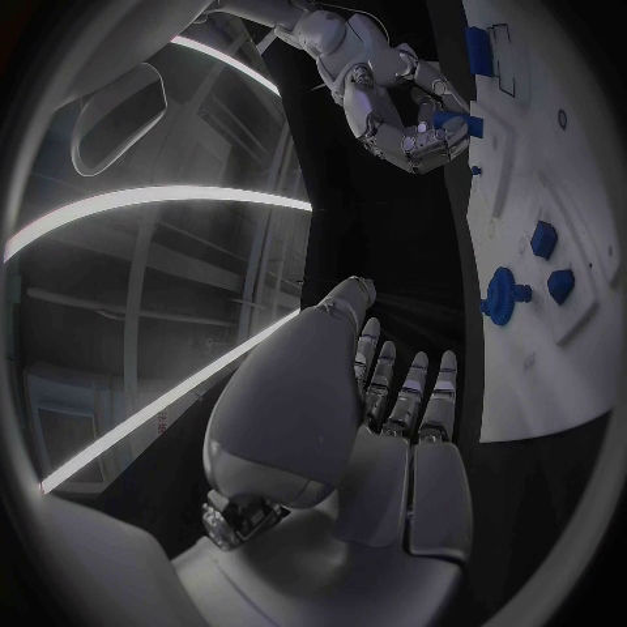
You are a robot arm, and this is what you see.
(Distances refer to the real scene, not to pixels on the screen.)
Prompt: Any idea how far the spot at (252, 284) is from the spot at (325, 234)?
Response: 131 centimetres.

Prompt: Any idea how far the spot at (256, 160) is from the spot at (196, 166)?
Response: 107 centimetres.

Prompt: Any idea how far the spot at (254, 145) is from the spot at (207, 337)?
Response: 238 centimetres.

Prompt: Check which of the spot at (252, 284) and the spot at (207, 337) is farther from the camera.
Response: The spot at (252, 284).

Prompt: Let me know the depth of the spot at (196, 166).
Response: 148 centimetres.

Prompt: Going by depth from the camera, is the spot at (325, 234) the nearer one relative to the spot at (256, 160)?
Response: Yes.

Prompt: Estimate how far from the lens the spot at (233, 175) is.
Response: 199 centimetres.

